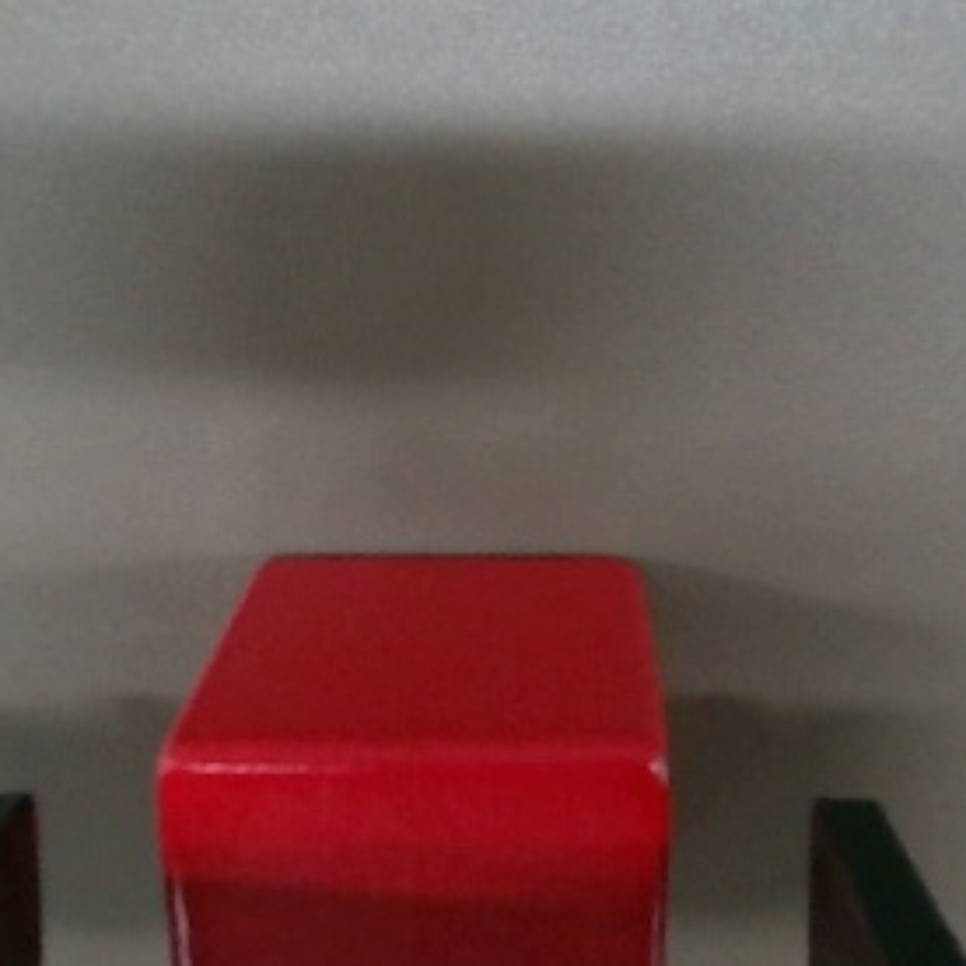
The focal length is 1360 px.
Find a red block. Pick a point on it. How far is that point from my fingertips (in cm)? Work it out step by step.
Where the fingertips would meet: pixel (426, 832), depth ≈ 16.4 cm
Red block: pixel (411, 768), depth ≈ 12.9 cm
Forward = object depth - fingertip depth = 12.9 - 16.4 = -3.5 cm
Right of the fingertips ≈ 0.1 cm
Down from the fingertips ≈ -2.0 cm
Straight-line distance = √(forward² + right² + down²) = √((-3.5)² + 0.1² + (-2.0)²) = 4.0 cm
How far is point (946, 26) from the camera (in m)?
0.160
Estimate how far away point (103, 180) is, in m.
0.164
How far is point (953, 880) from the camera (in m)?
0.185
